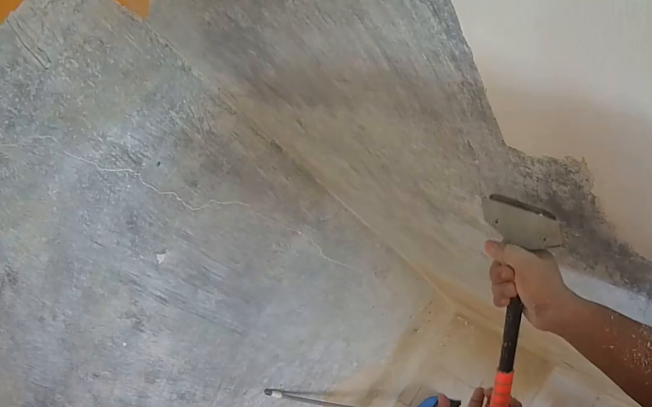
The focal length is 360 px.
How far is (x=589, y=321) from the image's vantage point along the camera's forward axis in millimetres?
271

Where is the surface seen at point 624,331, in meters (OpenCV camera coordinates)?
(0.284, 0.117, 0.247)

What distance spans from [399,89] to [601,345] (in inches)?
13.47

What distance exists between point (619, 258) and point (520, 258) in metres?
0.145

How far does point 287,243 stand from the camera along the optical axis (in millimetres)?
1144

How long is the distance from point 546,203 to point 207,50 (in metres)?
0.678

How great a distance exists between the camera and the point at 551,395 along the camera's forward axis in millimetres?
1352

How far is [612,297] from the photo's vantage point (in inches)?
15.93

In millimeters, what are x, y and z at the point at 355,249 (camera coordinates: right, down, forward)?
(106, 166, 1316)

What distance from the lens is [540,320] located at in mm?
306

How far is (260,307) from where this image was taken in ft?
3.794

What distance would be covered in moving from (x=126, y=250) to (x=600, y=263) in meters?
1.007

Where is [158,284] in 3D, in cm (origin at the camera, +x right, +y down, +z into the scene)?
(-48.1, 19.6, 92.5)

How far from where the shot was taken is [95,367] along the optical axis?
33.06 inches

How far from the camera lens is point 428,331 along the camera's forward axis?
175.8cm

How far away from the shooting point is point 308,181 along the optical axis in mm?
1122
